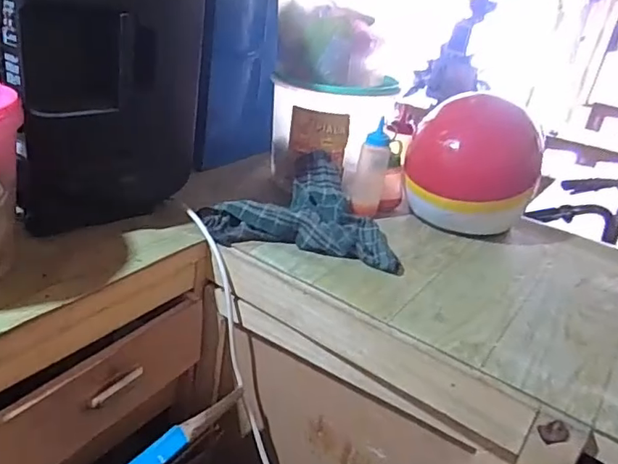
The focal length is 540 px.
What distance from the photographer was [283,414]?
97.3cm

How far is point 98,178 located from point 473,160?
64.9cm

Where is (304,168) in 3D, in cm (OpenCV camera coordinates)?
(-1.5, -13.1, 110.8)

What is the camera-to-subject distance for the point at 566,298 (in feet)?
3.111

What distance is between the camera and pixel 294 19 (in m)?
1.017

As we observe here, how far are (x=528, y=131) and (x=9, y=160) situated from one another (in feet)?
2.778

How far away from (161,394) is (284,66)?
27.76 inches

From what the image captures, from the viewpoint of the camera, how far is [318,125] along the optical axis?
1.066 m

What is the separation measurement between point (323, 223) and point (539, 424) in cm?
41.8

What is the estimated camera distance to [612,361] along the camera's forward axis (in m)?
0.794

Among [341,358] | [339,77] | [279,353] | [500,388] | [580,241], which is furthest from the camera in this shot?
[580,241]

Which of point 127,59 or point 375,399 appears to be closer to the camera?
point 127,59

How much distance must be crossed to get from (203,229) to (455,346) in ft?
1.420

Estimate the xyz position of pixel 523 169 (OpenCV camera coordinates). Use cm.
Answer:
(36.3, -11.0, 101.6)

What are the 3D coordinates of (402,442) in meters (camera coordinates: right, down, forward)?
(0.134, 0.319, 0.866)

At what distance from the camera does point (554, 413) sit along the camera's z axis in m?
0.693

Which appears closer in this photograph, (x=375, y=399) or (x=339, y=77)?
(x=375, y=399)

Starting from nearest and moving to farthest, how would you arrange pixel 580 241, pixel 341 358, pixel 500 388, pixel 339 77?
pixel 500 388
pixel 341 358
pixel 339 77
pixel 580 241

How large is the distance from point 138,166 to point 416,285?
1.601 ft

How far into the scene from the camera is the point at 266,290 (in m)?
0.871

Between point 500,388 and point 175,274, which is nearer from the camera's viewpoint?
point 500,388

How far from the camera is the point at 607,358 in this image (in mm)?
802

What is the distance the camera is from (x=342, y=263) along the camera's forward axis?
93.2cm
